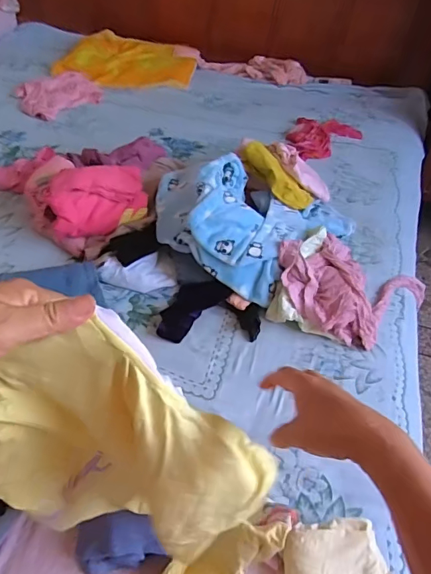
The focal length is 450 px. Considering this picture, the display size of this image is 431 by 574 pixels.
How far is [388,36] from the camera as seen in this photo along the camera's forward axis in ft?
6.390

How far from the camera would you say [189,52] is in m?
2.149

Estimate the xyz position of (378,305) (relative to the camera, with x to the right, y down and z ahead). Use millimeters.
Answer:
(430, 48, 1172)

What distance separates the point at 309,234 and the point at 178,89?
3.698ft

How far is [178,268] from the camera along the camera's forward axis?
3.895 feet

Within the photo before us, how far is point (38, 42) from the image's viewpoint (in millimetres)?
2294

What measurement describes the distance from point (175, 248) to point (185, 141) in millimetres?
687

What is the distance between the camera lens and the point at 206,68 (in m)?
2.089

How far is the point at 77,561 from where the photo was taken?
0.726 meters

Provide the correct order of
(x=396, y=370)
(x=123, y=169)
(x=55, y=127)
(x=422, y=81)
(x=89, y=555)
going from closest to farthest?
(x=89, y=555) < (x=396, y=370) < (x=123, y=169) < (x=55, y=127) < (x=422, y=81)

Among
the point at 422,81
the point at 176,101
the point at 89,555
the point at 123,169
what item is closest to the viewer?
the point at 89,555

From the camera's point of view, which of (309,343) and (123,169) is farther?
(123,169)

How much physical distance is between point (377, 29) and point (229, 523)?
2.105 m

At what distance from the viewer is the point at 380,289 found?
1.220m

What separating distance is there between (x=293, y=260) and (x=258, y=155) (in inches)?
16.31

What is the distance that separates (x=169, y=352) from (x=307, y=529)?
460mm

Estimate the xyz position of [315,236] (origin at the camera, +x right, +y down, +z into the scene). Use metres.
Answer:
(0.266, -0.135, 1.183)

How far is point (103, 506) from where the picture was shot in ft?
2.232

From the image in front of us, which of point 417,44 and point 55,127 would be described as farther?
point 417,44

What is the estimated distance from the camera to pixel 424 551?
29.1 cm

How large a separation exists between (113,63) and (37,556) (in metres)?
1.931

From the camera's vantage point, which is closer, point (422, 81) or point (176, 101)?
point (176, 101)

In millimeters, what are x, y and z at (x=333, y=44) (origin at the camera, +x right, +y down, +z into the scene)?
(545, -1115, 2053)
